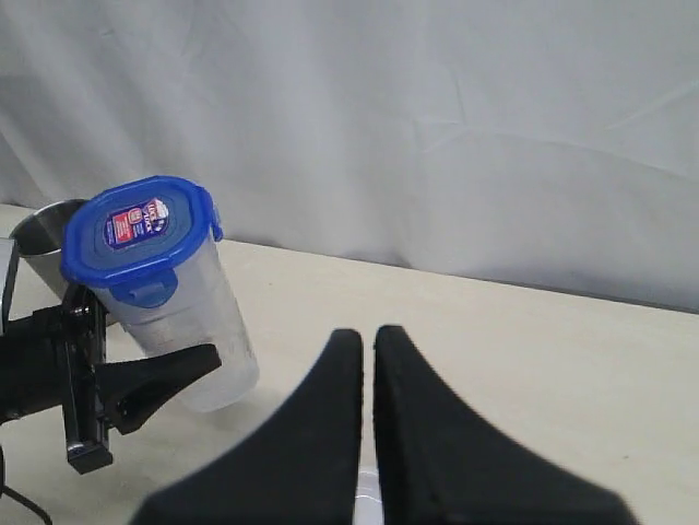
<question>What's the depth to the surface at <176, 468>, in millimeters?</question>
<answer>462 millimeters</answer>
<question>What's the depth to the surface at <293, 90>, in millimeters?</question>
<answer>515 millimeters</answer>
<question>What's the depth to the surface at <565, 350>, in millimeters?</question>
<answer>501 millimeters</answer>
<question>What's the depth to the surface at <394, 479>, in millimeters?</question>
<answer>78 millimeters</answer>
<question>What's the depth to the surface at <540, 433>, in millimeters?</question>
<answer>445 millimeters</answer>
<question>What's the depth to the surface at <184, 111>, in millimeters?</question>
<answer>577 millimeters</answer>
